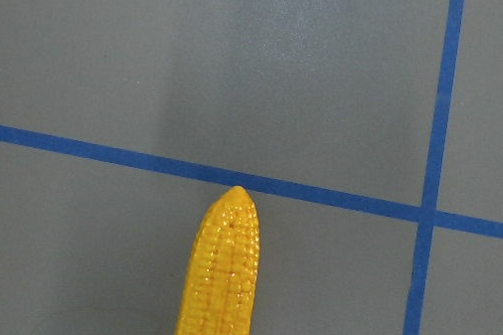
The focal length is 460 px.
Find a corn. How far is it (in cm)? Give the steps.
Pixel: (215, 314)
Edge pixels: (188, 270), (255, 280)
Size in the image = √((255 - 188)² + (280 - 270)²) = 68 px
Actual size ≈ 3.7 cm
Distance from the camera = focal length × actual size / size in the image = 460 × 3.7 / 68 = 25.0 cm
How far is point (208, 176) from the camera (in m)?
0.29
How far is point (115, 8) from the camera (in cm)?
30.5
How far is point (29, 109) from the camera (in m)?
0.29
